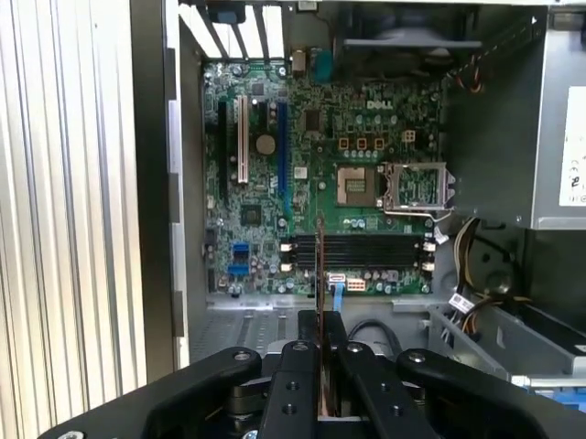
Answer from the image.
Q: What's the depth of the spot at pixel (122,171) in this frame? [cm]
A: approx. 38.7 centimeters
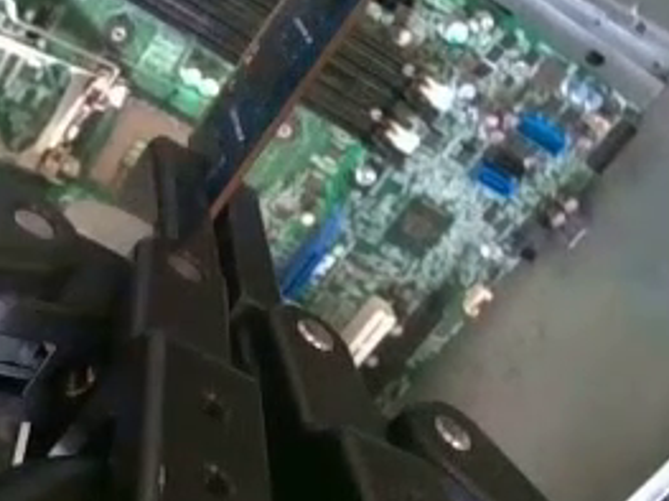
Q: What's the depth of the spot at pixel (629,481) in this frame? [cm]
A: approx. 34.5 centimeters
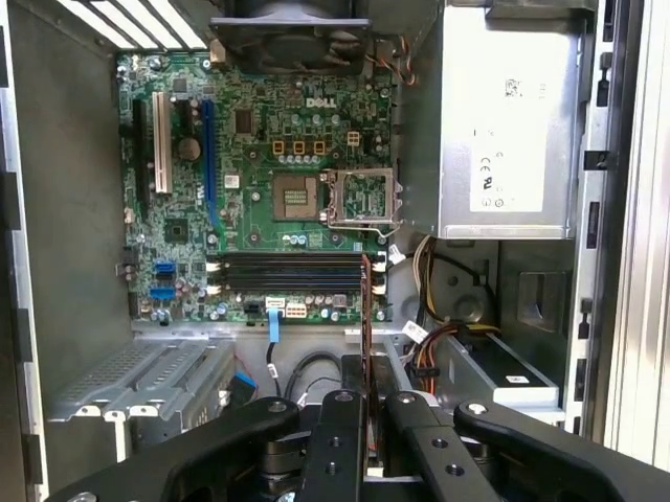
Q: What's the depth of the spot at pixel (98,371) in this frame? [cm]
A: approx. 32.4 centimeters
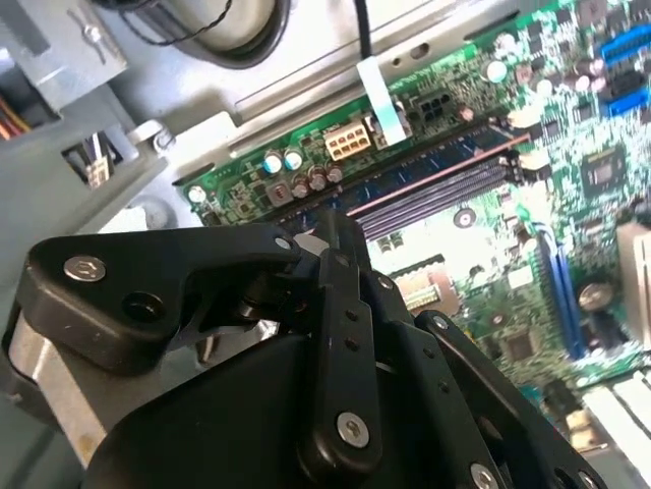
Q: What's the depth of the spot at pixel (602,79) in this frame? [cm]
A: approx. 17.9 centimeters
